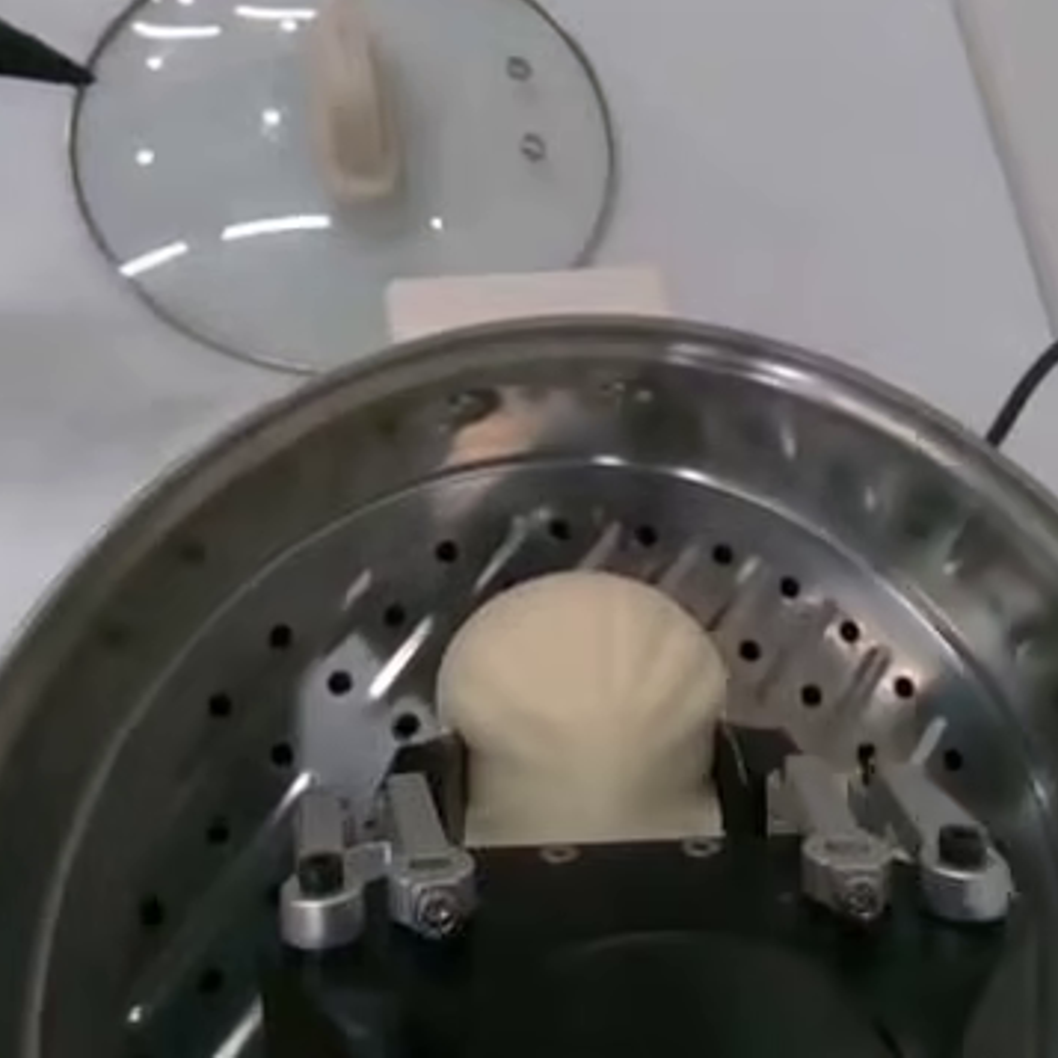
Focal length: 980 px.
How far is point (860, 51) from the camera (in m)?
0.59
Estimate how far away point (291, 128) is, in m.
0.51
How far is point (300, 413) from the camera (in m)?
0.23
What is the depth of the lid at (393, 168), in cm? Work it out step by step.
Actual span: about 27.7 cm
Edges: (75, 168), (611, 168)
Span in pixels = 611 - 75 = 536 px
Distance from the camera = focal length * actual span / span in pixels = 980 * 27.7 / 536 = 50.6 cm
